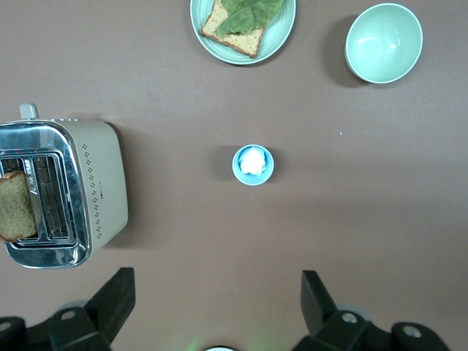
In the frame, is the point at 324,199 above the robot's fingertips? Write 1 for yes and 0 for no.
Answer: 1.
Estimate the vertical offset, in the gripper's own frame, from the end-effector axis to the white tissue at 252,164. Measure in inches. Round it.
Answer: The gripper should go 2 in up.
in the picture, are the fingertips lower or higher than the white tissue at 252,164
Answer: The fingertips are lower in the picture.
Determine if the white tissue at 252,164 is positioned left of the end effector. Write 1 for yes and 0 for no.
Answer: 0
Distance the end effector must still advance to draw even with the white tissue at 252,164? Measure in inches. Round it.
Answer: 17 in ahead.
